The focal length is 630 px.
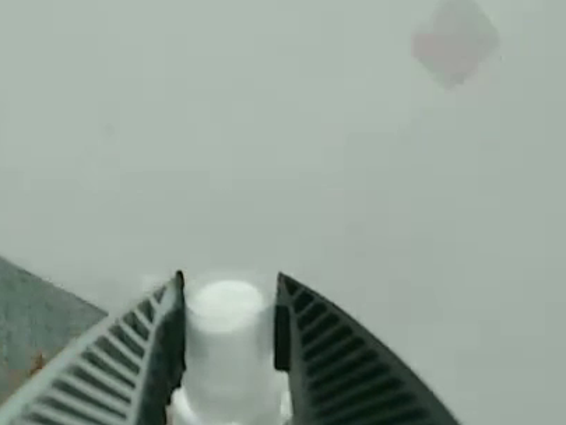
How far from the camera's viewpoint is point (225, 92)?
1.742 ft

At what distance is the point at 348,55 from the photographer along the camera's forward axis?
1.724 feet

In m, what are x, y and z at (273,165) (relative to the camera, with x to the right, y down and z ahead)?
(-0.009, -0.042, 0.567)

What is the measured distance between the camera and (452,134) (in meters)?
0.565

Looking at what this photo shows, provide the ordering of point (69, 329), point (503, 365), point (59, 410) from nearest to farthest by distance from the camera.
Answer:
point (59, 410), point (69, 329), point (503, 365)

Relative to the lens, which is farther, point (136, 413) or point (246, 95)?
point (246, 95)

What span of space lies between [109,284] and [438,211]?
0.320 m

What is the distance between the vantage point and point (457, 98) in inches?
21.68

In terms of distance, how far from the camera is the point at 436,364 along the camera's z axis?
2.267 feet

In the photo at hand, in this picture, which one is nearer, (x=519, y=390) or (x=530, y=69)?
(x=530, y=69)

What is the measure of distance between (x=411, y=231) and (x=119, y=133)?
0.287 metres

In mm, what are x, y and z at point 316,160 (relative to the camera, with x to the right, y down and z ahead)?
(30, -47, 568)

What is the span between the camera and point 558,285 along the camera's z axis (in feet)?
2.125

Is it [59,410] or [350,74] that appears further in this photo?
[350,74]

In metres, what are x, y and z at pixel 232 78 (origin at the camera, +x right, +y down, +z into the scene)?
(-0.042, -0.112, 0.526)

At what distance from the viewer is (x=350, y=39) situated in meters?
0.520

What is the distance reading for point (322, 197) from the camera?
586 mm

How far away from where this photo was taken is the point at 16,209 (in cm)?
55.4

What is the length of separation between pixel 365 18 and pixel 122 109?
21.6 centimetres

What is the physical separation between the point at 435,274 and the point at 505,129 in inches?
6.27

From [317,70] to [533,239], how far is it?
275mm

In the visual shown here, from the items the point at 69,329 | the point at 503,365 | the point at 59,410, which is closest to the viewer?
the point at 59,410

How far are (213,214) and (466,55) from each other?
0.263 metres
